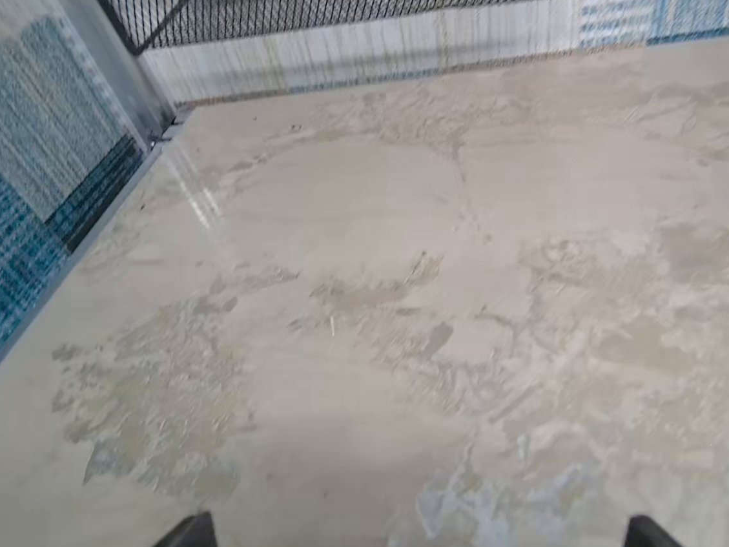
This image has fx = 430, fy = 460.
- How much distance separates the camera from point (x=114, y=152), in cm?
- 46.1 cm
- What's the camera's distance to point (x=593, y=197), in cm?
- 24.2 cm
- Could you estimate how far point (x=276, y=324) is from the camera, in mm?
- 237 mm
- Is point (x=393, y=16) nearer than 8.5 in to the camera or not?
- nope
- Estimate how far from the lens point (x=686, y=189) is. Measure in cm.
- 22.9 cm
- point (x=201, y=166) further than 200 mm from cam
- yep
